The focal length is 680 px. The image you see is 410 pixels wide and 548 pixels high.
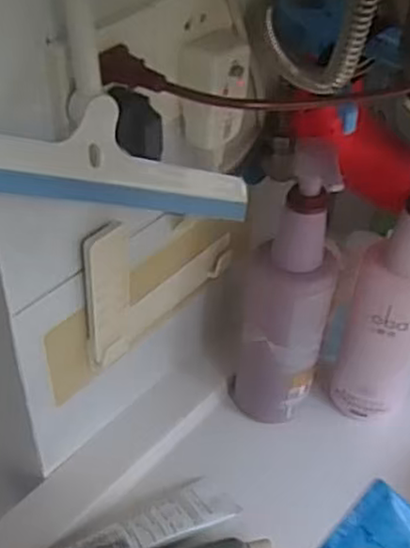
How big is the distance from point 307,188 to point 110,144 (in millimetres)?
179

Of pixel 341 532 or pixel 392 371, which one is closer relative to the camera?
pixel 341 532

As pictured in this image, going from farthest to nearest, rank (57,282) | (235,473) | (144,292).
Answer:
(235,473) > (144,292) > (57,282)

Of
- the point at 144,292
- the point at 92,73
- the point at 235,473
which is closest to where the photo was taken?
the point at 92,73

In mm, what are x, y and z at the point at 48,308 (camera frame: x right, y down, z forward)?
(-117, 26, 499)

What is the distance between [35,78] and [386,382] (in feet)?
1.400

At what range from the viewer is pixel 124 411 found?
2.073 ft

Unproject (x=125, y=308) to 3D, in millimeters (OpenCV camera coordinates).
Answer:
(-66, 29, 557)

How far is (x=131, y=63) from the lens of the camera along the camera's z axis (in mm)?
424

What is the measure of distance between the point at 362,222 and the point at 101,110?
19.65 inches

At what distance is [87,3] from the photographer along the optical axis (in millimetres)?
387

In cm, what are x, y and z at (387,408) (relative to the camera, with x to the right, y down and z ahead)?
(18.0, 13.3, 67.2)

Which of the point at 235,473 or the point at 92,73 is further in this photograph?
the point at 235,473

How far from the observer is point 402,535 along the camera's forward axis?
0.880 feet

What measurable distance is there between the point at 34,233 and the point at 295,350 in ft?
0.872

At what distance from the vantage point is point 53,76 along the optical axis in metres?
0.413

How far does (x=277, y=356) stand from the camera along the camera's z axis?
0.615 metres

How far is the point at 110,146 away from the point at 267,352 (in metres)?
0.276

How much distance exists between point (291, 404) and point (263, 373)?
4.9 centimetres

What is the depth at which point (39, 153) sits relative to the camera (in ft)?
1.309

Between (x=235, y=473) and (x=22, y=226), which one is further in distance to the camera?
(x=235, y=473)

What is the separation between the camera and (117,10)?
0.414 meters

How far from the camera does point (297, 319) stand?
1.965ft
